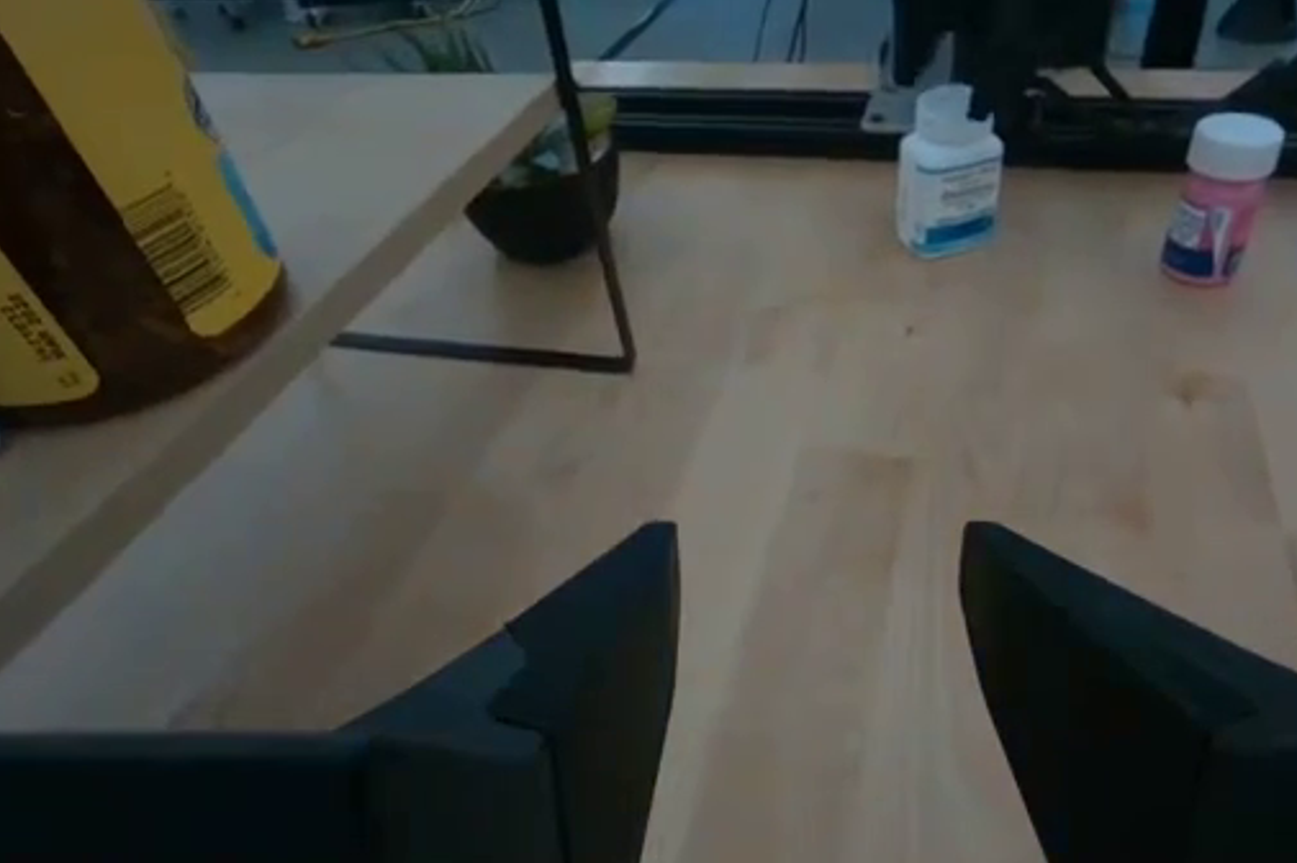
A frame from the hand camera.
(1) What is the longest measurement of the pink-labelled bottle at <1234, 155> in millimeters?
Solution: 84
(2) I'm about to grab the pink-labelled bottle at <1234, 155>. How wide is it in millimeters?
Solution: 35
